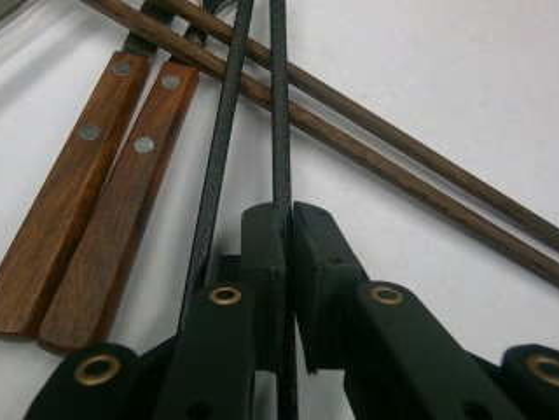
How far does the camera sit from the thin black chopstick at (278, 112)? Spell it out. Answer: Eleven centimetres.
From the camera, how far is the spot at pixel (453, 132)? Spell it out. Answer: Fifteen centimetres.
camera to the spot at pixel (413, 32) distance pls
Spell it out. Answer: Seventeen centimetres.
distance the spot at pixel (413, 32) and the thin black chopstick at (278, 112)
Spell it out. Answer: Nine centimetres.
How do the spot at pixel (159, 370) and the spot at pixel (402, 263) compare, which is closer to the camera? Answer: The spot at pixel (159, 370).
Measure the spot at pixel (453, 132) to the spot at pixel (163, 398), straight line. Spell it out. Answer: Fourteen centimetres.
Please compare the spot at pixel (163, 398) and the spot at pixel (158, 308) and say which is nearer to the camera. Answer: The spot at pixel (163, 398).
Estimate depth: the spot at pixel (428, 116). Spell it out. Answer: Fifteen centimetres.
